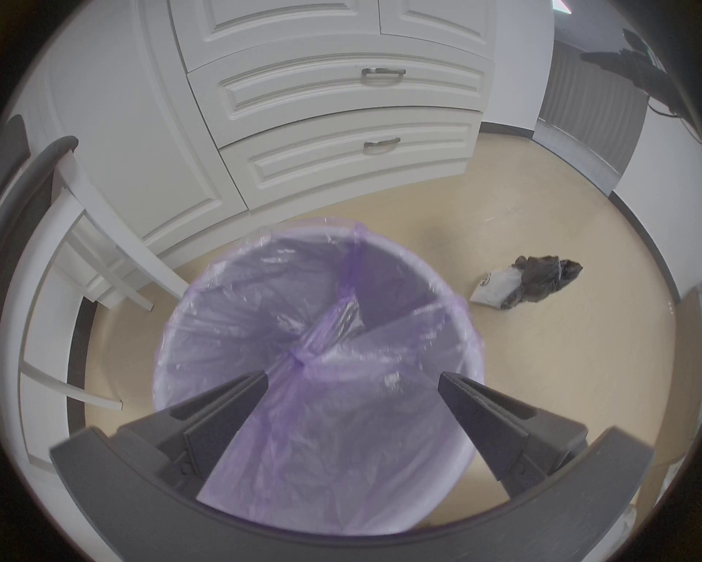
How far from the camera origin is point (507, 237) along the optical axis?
17.80 inches

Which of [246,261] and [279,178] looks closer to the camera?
[246,261]

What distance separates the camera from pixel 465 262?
0.417 metres

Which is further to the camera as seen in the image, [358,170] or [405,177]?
[405,177]

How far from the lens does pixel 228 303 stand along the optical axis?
0.499 ft

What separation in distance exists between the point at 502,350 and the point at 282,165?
642 millimetres

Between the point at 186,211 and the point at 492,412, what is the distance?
0.631m

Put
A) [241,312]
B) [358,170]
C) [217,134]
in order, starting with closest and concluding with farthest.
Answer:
[241,312], [217,134], [358,170]

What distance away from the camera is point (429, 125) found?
434mm

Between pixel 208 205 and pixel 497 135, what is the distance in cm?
200.4

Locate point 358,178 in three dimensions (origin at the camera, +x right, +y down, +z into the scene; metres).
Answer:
(0.023, -0.312, 0.529)

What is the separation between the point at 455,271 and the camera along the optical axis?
0.406m

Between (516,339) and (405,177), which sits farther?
(405,177)

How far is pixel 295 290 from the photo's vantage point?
0.186 meters

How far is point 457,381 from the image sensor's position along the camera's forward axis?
0.078 m

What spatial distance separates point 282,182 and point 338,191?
0.172 m

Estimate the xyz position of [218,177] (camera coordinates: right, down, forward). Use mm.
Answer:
(-315, -251, 361)

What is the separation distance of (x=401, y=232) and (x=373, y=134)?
0.906 feet

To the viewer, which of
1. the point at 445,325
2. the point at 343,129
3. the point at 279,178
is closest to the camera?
the point at 445,325

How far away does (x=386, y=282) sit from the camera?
0.517ft

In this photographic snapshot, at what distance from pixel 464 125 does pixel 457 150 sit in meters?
0.096

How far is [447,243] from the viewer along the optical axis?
453 millimetres

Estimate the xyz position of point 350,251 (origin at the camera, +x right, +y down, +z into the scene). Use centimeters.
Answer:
(0.0, -2.6, 15.9)
